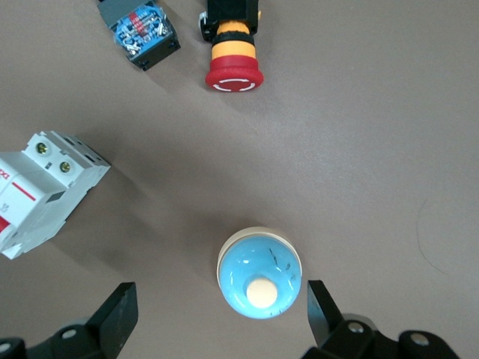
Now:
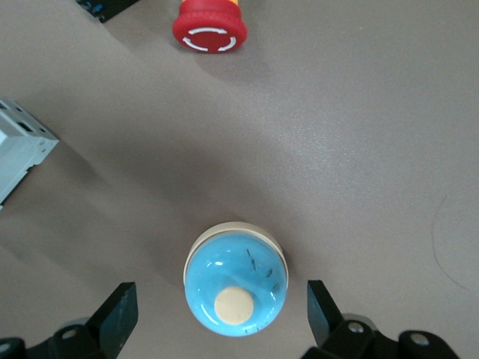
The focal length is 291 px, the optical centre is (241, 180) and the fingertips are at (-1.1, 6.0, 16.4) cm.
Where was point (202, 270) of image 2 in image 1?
[233, 266]
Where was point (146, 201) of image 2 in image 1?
[182, 212]
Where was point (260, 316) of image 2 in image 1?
[281, 301]
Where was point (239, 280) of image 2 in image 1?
[265, 273]
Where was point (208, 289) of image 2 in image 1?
[239, 281]
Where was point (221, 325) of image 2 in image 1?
[251, 309]
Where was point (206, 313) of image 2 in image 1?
[239, 300]
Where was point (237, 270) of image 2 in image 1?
[262, 265]
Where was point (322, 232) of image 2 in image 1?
[327, 232]
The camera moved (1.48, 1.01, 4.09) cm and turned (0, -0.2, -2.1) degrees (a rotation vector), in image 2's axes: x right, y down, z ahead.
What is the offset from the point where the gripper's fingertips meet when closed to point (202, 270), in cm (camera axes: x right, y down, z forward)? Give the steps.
In image 1: (233, 266)
Lens distortion: small
Without the rotation = (233, 266) rotated by (0, 0.2, 2.1) degrees = (231, 266)
Disparity in x = 231 − 202 = 29 px
Pixels from centre = 231 − 241 = -10 px
Depth = (focal length × move right − pixels from centre × move ahead) ÷ disparity = (291 × 1.48 − (-10) × 4.09) ÷ 29 = (430.68 − (-40.9)) ÷ 29 = 471.58 ÷ 29 = 16.3 cm
Right of the camera = (x − centre x) × depth ÷ focal length = (202 − 241) × 16.3 ÷ 291 = -2.2 cm
Down from the camera = (y − centre y) × depth ÷ focal length = (270 − 180) × 16.3 ÷ 291 = 5.0 cm
Offset = (right, down, depth) − fingertips = (-2.2, 5.0, 16.3) − (-1.1, 6.0, 16.4) = (-1.1, -1.0, -0.1) cm
Between the fingers? yes
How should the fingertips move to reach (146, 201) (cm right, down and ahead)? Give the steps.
In image 1: (182, 212)
Lens distortion: small
Without the rotation = (182, 212) rotated by (0, 0.2, 2.1) degrees = (182, 210)
Disparity in x = 182 − 146 = 36 px
Pixels from centre = 182 − 241 = -59 px
Depth = (focal length × move right − pixels from centre × move ahead) ÷ disparity = (291 × 1.48 − (-59) × 4.09) ÷ 36 = (430.68 − (-241.31)) ÷ 36 = 671.99 ÷ 36 = 18.7 cm
Right of the camera = (x − centre x) × depth ÷ focal length = (146 − 241) × 18.7 ÷ 291 = -6.1 cm
Down from the camera = (y − centre y) × depth ÷ focal length = (201 − 180) × 18.7 ÷ 291 = 1.3 cm
Offset = (right, down, depth) − fingertips = (-6.1, 1.3, 18.7) − (-1.1, 6.0, 16.4) = (-5.0, -4.7, 2.3) cm
Between the fingers? no
